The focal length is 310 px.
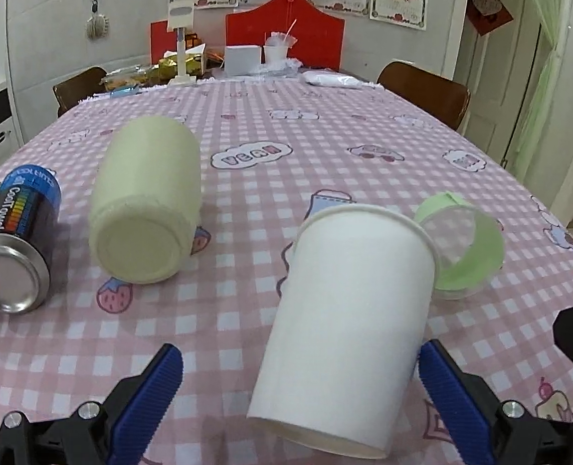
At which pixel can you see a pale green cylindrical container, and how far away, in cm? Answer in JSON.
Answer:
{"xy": [147, 206], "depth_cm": 14.3}

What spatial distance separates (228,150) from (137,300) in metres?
0.223

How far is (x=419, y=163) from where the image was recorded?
35.4cm

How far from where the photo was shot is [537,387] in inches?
4.79

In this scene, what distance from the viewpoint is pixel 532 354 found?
0.464 feet

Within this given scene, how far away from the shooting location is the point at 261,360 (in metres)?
0.144

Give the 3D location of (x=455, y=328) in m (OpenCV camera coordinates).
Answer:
(0.103, 0.057, 0.161)

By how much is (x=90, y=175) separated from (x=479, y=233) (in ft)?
1.251

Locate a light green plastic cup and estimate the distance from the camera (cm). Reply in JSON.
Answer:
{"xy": [464, 251], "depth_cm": 19.8}

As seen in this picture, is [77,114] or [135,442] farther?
[77,114]

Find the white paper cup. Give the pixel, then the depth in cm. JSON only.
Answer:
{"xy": [347, 326], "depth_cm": 9.6}

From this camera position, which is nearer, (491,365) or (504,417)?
(504,417)

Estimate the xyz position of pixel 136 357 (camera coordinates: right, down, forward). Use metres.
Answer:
(-0.080, 0.063, 0.138)

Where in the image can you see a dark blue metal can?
(15, 251)

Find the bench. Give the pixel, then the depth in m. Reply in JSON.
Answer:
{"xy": [427, 93], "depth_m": 0.768}

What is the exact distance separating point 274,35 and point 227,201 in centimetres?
77.8

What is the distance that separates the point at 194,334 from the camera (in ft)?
0.503

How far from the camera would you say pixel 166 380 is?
0.312 feet

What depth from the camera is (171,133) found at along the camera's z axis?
7.61 inches

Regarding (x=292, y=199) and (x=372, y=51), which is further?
(x=372, y=51)

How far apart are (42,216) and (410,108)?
2.184 ft

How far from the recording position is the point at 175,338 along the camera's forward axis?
150 millimetres
